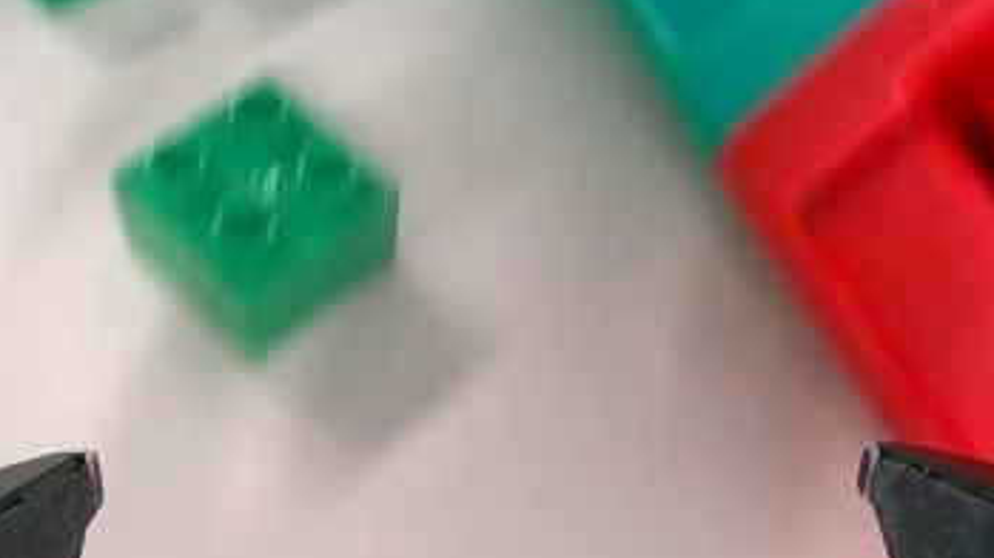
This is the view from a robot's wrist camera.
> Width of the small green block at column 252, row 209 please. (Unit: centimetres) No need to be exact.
3 centimetres.
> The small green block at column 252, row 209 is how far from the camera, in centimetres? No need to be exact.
17 centimetres.
